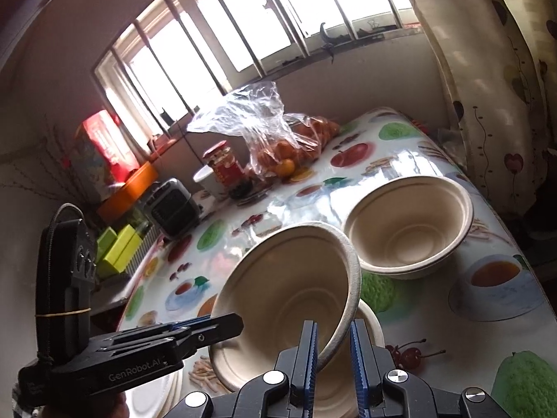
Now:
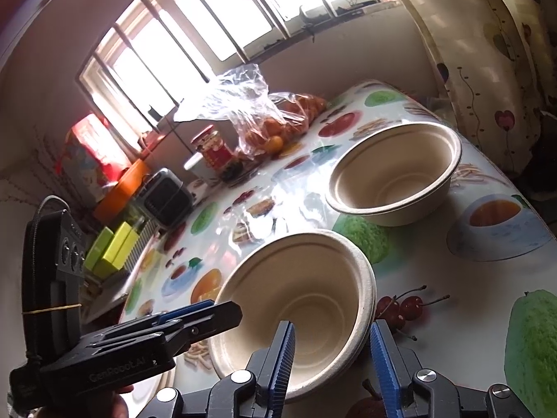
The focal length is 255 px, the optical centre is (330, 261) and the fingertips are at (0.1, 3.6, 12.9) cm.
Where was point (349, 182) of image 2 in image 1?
[362, 230]
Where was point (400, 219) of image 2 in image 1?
[408, 277]
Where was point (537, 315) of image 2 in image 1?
[521, 374]
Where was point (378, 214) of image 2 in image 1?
[390, 274]
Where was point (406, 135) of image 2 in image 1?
[421, 186]
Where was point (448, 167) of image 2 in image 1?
[459, 231]
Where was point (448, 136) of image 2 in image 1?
[461, 196]
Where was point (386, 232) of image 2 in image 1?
[393, 282]
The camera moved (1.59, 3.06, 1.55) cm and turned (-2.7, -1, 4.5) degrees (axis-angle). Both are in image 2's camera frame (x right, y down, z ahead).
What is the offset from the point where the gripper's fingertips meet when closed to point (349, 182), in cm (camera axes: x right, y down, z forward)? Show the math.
Same point in image 1: (362, 230)
Lens distortion: small
Corrected for the turn = (362, 230) rotated by (2.7, 1, -4.5) degrees = (364, 215)
Shift in y = 215 - 182 = 33 px
Pixels from centre = 215 - 261 = -46 px
Depth = (focal length * move down - pixels from centre * move ahead) / shift = (255 * 3.06 - (-46) * 1.55) / 33 = (780.3 - (-71.3)) / 33 = 851.6 / 33 = 25.8 cm
Right of the camera ~ 2.0 cm
Down from the camera ~ -8.3 cm
Offset = (right, down, depth) - fingertips = (2.0, -8.3, 25.8) - (0.1, 3.6, 12.9) = (1.9, -11.9, 12.9) cm
Between the fingers? no
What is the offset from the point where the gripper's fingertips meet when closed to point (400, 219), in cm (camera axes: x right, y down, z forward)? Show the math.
Same point in image 1: (408, 277)
Lens distortion: small
Corrected for the turn = (408, 277) rotated by (2.7, 1, -4.5) degrees = (413, 259)
Shift in y = 259 - 219 = 40 px
Pixels from centre = 259 - 261 = -2 px
Depth = (focal length * move down - pixels from centre * move ahead) / shift = (255 * 3.06 - (-2) * 1.55) / 40 = (780.3 - (-3.1)) / 40 = 783.4 / 40 = 19.6 cm
Right of the camera = (x - centre x) * depth / focal length = (400 - 330) * 19.6 / 255 = 5.4 cm
Down from the camera = (y - centre y) * depth / focal length = (219 - 261) * 19.6 / 255 = -3.2 cm
Offset = (right, down, depth) - fingertips = (5.4, -3.2, 19.6) - (0.1, 3.6, 12.9) = (5.3, -6.8, 6.7) cm
Between the fingers? no
